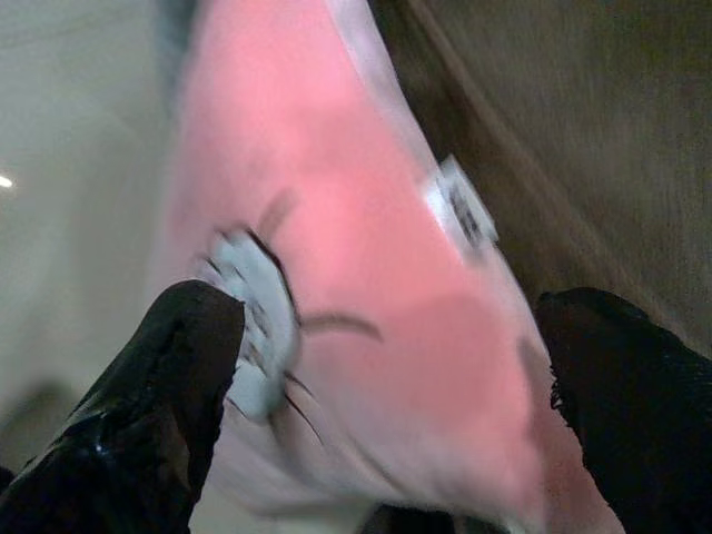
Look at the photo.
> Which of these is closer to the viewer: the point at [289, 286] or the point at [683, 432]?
The closer one is the point at [683, 432].
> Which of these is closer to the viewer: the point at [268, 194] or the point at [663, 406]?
The closer one is the point at [663, 406].
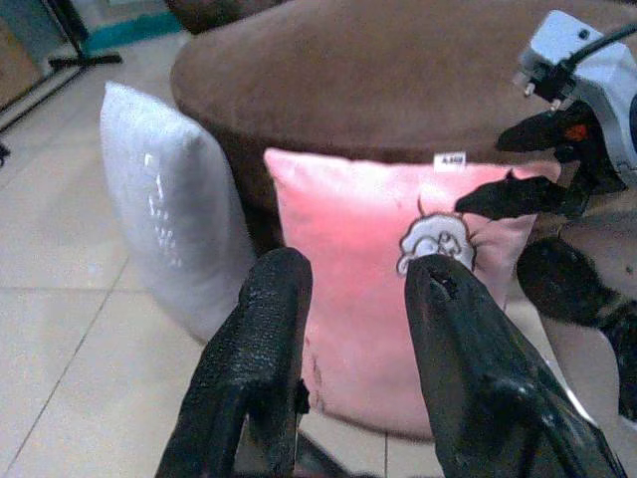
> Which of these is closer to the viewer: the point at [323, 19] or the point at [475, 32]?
The closer one is the point at [475, 32].
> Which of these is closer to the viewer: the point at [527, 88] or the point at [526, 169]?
The closer one is the point at [527, 88].
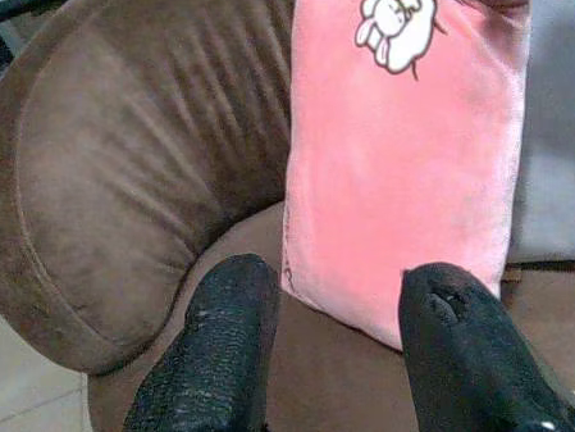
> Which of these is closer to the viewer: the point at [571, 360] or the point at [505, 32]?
The closer one is the point at [505, 32].
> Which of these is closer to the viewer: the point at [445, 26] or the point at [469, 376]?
The closer one is the point at [469, 376].
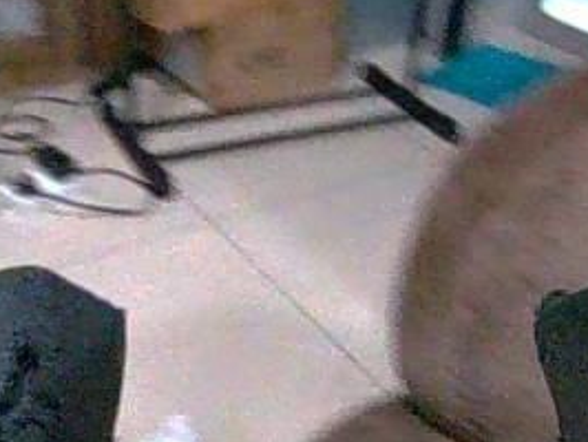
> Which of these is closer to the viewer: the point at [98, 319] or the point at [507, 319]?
The closer one is the point at [98, 319].
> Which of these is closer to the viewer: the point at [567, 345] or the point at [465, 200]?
The closer one is the point at [567, 345].
